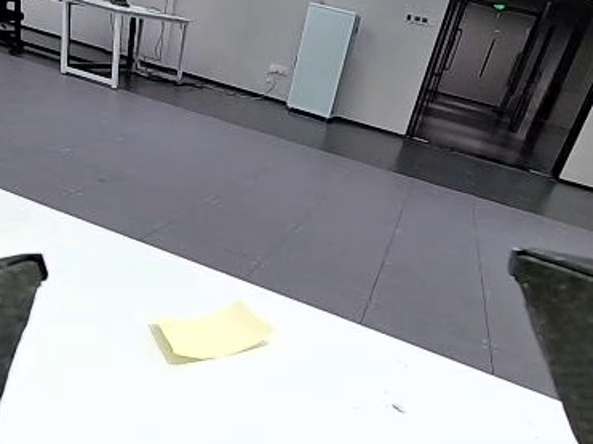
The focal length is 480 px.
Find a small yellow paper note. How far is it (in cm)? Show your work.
Location: (213, 331)
Edge pixels: (159, 346), (265, 321)
Size in the image = √((265 - 159)² + (346 - 321)²) = 109 px
Actual size ≈ 9.2 cm
Depth = focal length × actual size / size in the image = 480 × 9.2 / 109 = 40.5 cm
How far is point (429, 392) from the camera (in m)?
0.403
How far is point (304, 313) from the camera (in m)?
0.466
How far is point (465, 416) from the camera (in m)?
0.387
